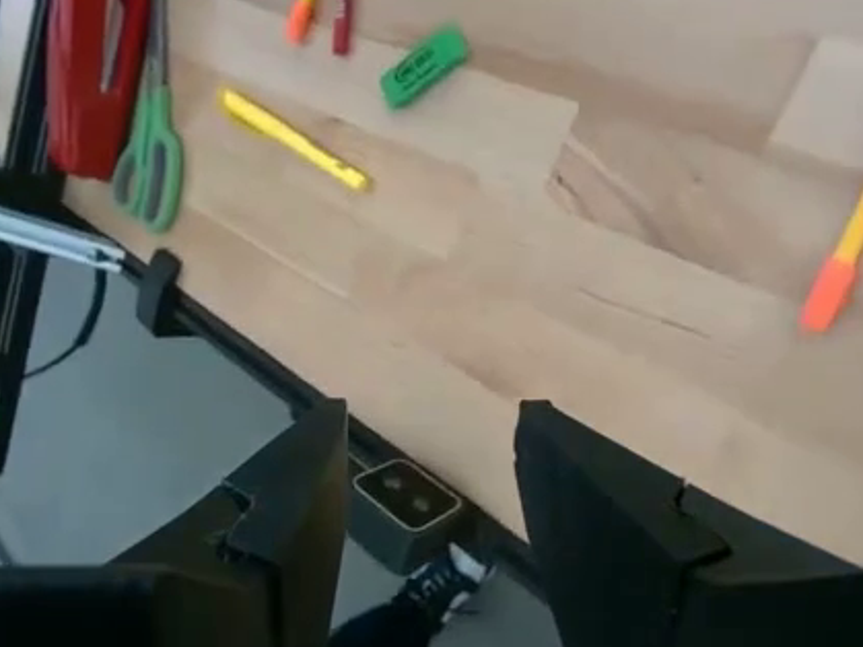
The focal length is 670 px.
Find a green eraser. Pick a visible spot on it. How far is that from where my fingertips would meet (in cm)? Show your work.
Where the fingertips would meet: at (439, 426), depth ≈ 10.9 cm
Green eraser: at (437, 56), depth ≈ 33.8 cm
Forward = object depth − fingertip depth = 33.8 − 10.9 = 22.9 cm
Right of the fingertips ≈ 2.2 cm
Down from the fingertips ≈ -14.8 cm
Straight-line distance = √(forward² + right² + down²) = √(22.9² + 2.2² + (-14.8)²) = 27.4 cm
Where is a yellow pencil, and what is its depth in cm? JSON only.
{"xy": [242, 108], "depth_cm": 42.1}
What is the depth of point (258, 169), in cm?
42.6
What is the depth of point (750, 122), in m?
0.259
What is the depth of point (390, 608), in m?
1.288
